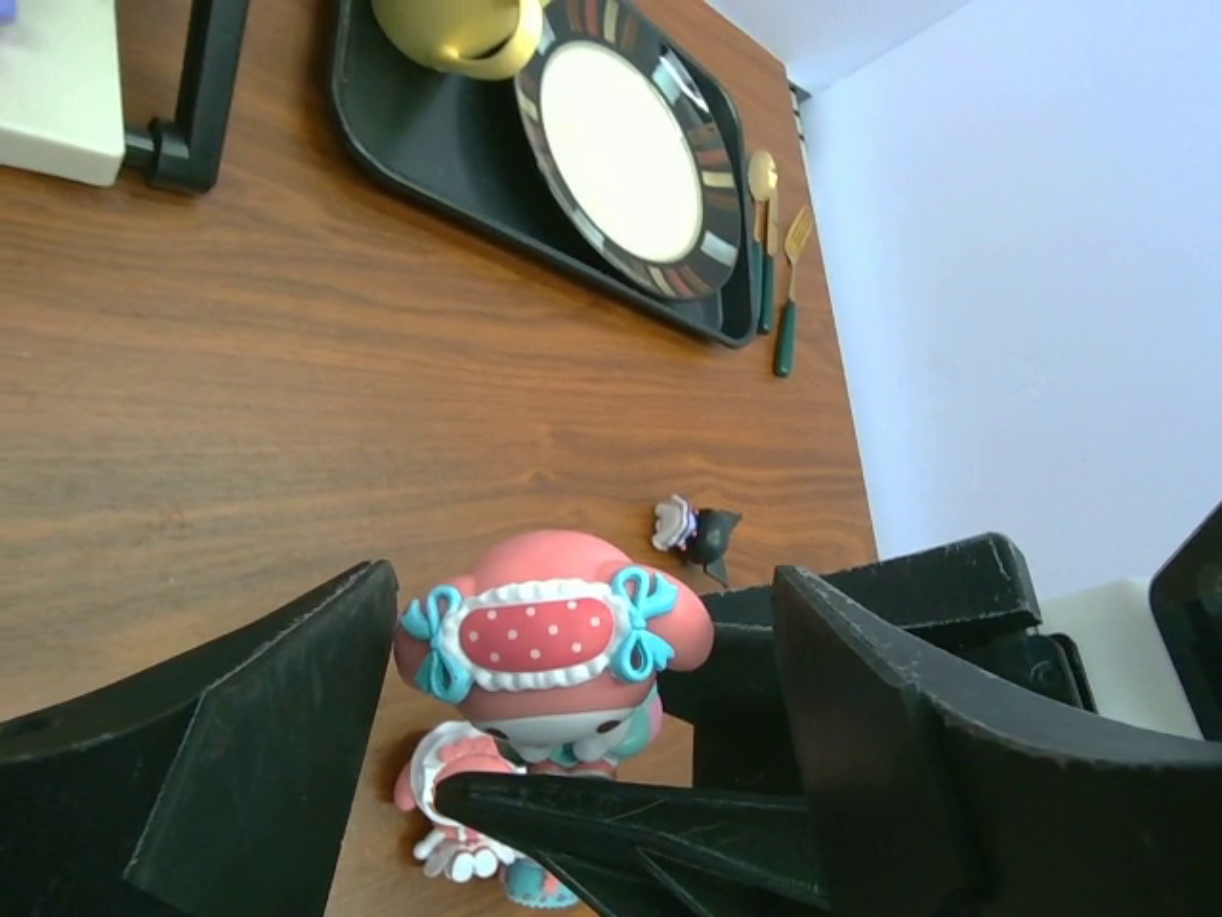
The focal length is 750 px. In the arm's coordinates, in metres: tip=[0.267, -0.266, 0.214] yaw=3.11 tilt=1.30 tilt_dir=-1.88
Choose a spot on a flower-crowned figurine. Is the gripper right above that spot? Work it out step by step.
Flower-crowned figurine: pixel (548, 640)
Spot straight below the gripper: (582, 587)
Offset right in the image ≈ -0.020 m
Offset up in the image ≈ -0.014 m
Image right, in the arm's axes = (cos(yaw), sin(yaw)) = (cos(3.11), sin(3.11)) = (-1.000, 0.032)
Image up, in the arm's axes = (-sin(yaw), cos(yaw)) = (-0.032, -1.000)
Move = offset right × image right + offset up × image up = -0.020 × (-1.000, 0.032) + (-0.014) × (-0.032, -1.000) = (0.020, 0.013) m
Goal = tip + move = (0.267, -0.266) + (0.020, 0.013) = (0.287, -0.253) m
Length of the move = √(0.020² + 0.013²) = 0.024 m
Lined up (within 0.02 m)? 0.024 ≥ 0.02, so no
